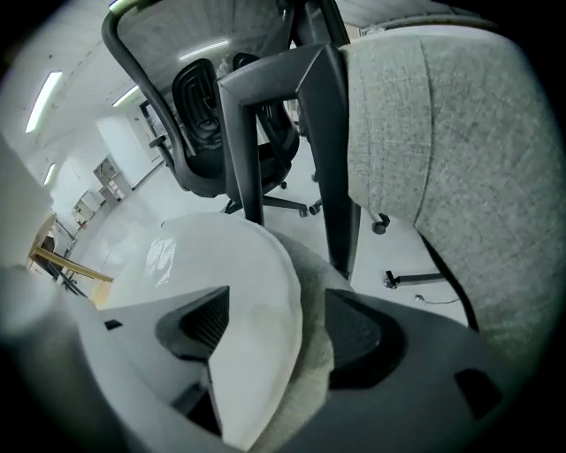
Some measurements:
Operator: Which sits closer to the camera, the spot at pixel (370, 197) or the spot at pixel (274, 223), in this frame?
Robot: The spot at pixel (370, 197)
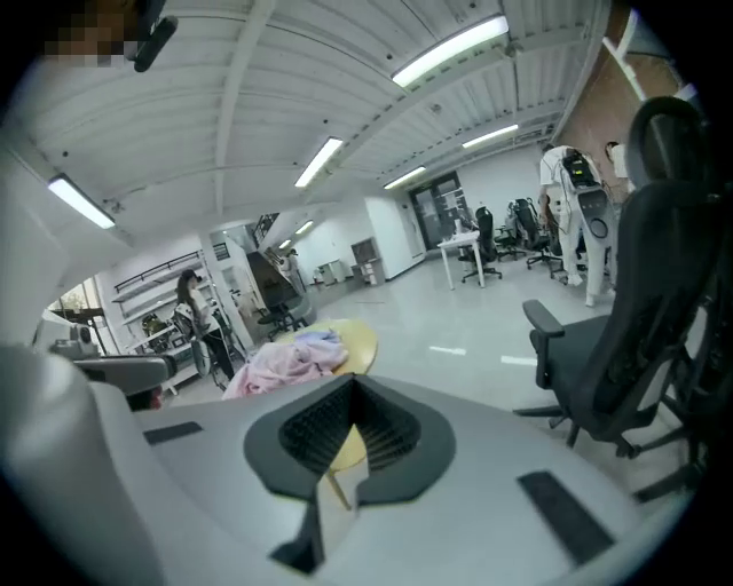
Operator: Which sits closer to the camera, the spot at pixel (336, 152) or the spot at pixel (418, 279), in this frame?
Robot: The spot at pixel (336, 152)
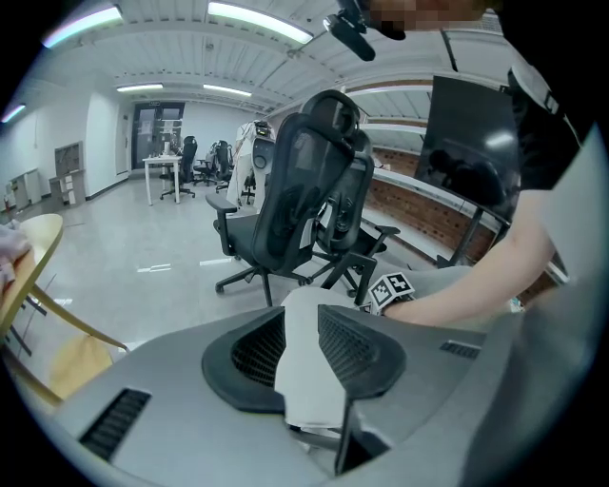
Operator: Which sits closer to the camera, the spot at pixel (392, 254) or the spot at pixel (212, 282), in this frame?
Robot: The spot at pixel (212, 282)
